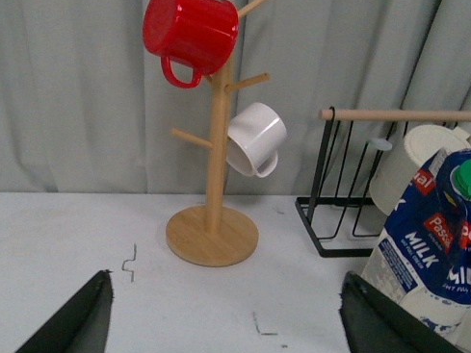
<question>Determine how far the end effector tips are from the mug tree at column 213, row 189. Roughly is fine.</question>
<answer>I'd put it at 38 cm.</answer>
